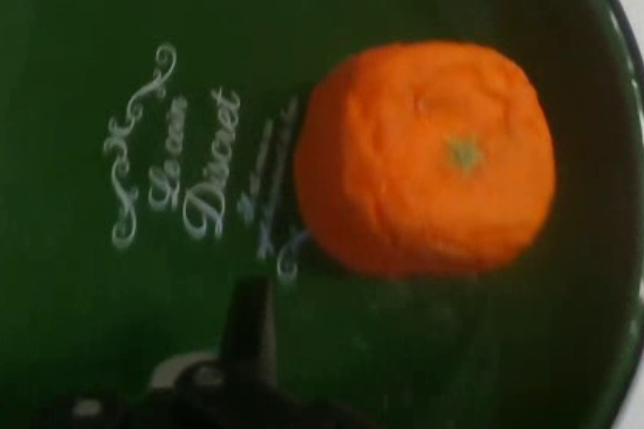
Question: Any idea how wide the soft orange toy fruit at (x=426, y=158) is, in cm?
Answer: approximately 6.4 centimeters

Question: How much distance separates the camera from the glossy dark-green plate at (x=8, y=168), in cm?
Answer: approximately 24.2 centimeters

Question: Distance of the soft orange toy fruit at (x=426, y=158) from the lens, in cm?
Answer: approximately 21.2 centimeters

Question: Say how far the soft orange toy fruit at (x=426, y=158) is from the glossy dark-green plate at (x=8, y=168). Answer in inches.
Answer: approximately 4.3 inches

